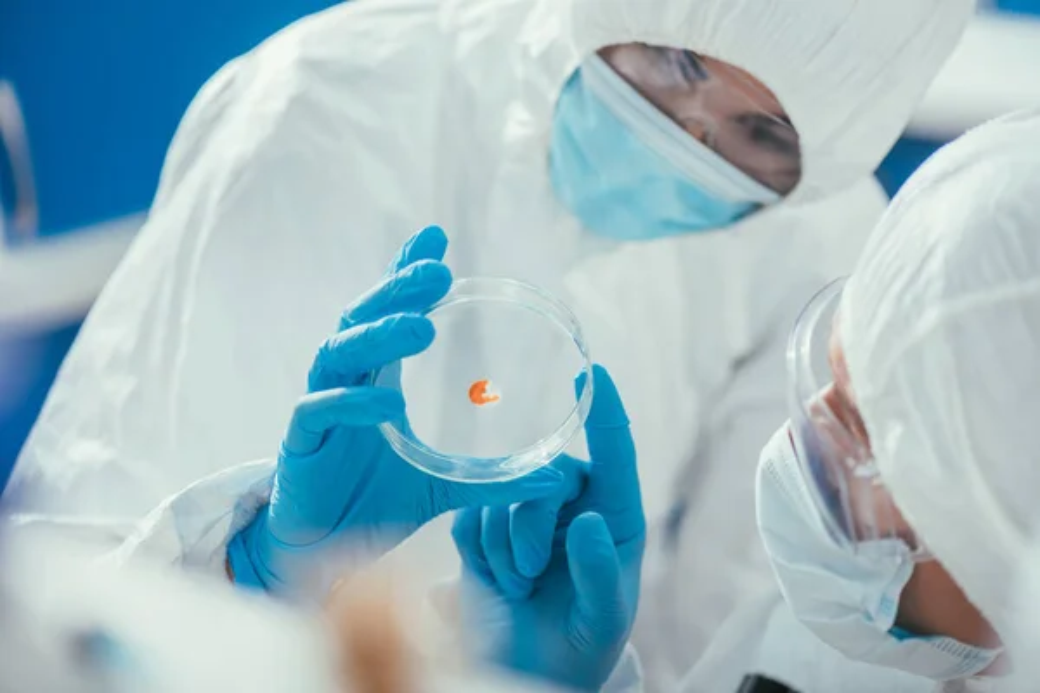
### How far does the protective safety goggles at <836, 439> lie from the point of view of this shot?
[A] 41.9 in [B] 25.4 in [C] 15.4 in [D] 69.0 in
[B]

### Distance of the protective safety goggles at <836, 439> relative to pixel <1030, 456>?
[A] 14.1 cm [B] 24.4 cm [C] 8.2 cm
[C]

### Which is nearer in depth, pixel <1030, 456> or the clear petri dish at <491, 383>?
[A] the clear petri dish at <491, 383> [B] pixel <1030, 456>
[B]

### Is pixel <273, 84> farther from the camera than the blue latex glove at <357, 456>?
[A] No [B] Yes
[B]

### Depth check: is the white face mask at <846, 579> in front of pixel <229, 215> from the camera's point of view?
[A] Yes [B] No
[A]

